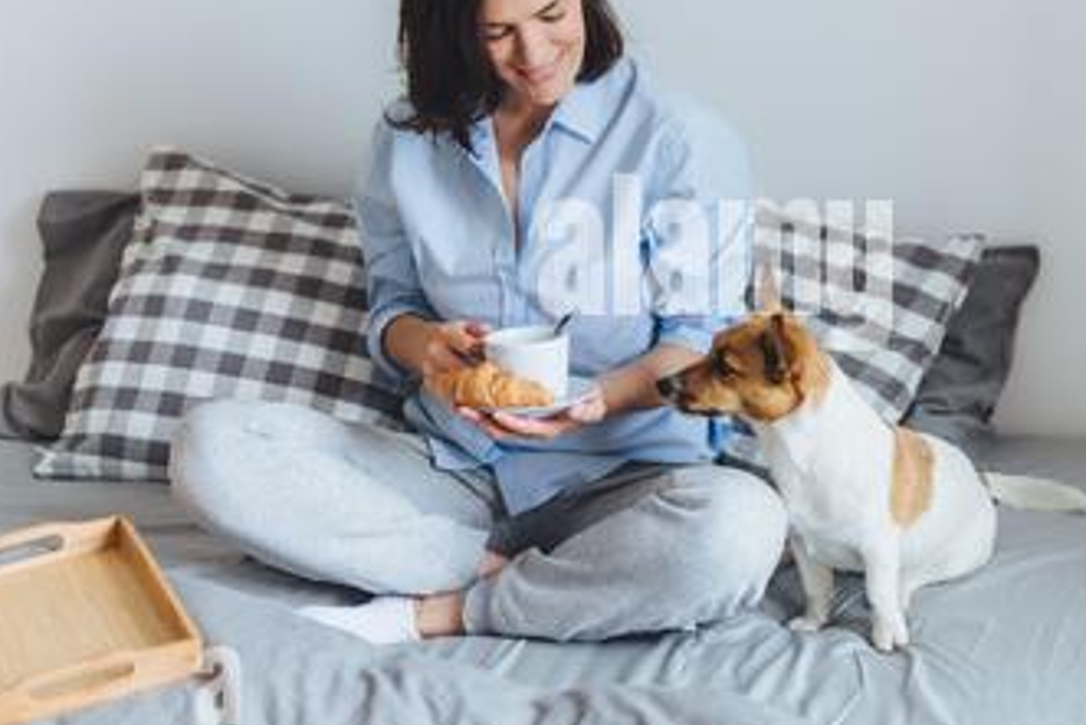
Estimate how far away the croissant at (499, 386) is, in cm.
155.8
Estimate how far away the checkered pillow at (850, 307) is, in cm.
200.4
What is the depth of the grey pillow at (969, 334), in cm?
204.1
